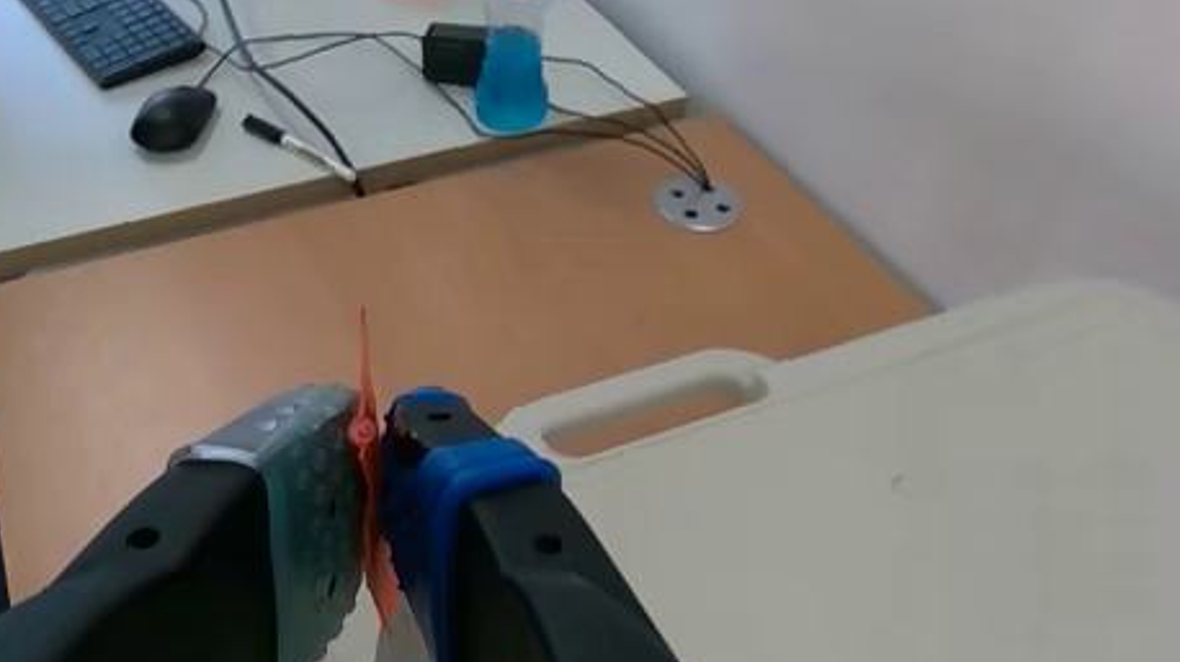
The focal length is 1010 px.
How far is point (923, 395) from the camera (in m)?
0.421
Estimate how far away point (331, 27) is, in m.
1.032
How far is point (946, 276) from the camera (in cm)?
77.3
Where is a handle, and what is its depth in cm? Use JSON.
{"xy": [735, 374], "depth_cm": 43.4}
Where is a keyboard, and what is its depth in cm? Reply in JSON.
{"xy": [117, 32], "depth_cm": 99.5}
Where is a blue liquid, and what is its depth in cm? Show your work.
Position in the image: (513, 96)
Edge pixels: (512, 29), (512, 132)
Size in pixels = 132 - 29 = 103 px
Actual size ≈ 8.9 cm
Depth = focal length · actual size / size in pixels = 1010 · 8.9 / 103 = 87.3 cm
